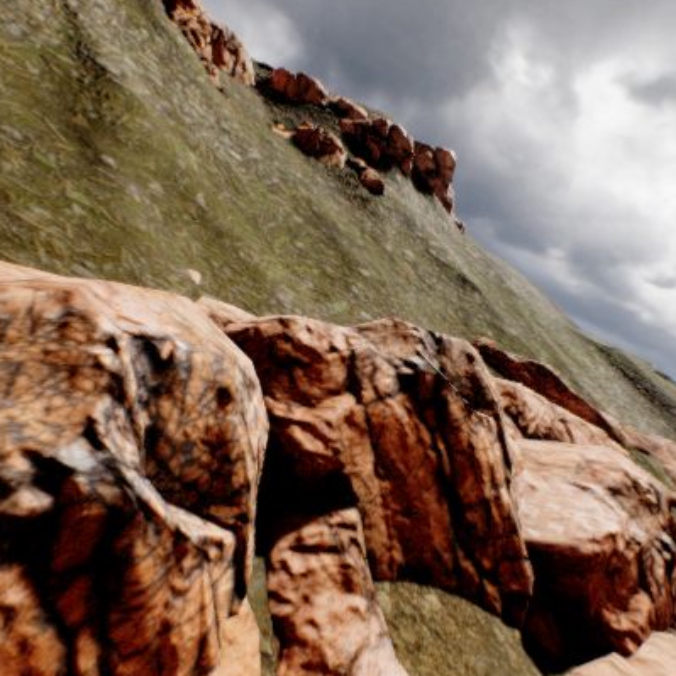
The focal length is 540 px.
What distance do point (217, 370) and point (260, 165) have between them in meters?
38.7

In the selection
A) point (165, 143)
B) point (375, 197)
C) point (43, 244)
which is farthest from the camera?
point (375, 197)

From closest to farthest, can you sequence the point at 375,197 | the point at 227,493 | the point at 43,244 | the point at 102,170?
the point at 227,493 → the point at 43,244 → the point at 102,170 → the point at 375,197

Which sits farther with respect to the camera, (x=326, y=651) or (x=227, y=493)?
(x=326, y=651)

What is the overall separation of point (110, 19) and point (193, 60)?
10296mm

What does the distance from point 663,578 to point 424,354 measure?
17333mm

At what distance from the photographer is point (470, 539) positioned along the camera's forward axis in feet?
73.5

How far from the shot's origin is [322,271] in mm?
39977

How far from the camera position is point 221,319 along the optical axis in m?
26.7

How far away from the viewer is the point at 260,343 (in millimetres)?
21206

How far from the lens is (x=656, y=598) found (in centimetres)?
2614

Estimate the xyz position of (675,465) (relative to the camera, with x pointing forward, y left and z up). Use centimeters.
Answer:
(5659, -3650, -1367)

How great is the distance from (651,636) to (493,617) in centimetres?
947

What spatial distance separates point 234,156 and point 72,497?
41.1 metres

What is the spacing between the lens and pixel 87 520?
10090mm

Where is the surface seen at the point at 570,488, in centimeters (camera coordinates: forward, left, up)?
(2922, -1286, -829)

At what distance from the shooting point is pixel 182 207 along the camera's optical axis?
3219 centimetres

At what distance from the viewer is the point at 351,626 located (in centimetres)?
1623

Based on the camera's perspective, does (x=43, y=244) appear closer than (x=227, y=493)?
No

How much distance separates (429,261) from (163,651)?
52.1m

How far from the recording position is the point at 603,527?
2499 cm

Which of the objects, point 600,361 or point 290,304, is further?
point 600,361

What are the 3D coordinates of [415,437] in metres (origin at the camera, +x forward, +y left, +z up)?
(22.11, -3.25, -4.09)
